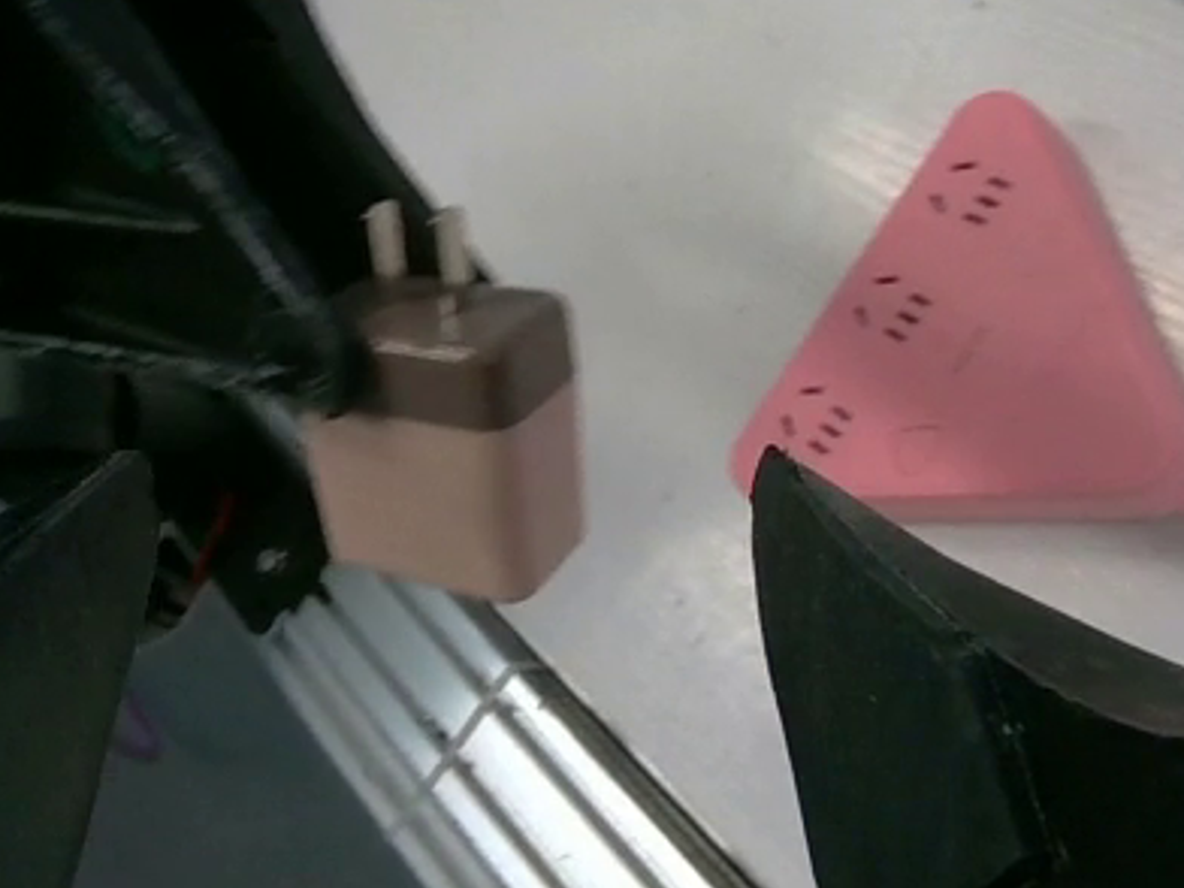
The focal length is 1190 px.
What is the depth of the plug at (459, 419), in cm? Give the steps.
Real size ≈ 4.9 cm
Edges: (416, 579), (497, 284)
Apparent size = sqrt((497 - 416)^2 + (579 - 284)^2) = 306 px
Depth = focal length * real size / apparent size = 1190 * 4.9 / 306 = 19.1 cm
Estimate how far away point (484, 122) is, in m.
0.54
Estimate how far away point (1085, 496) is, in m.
0.31
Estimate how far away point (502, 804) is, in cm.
44.8
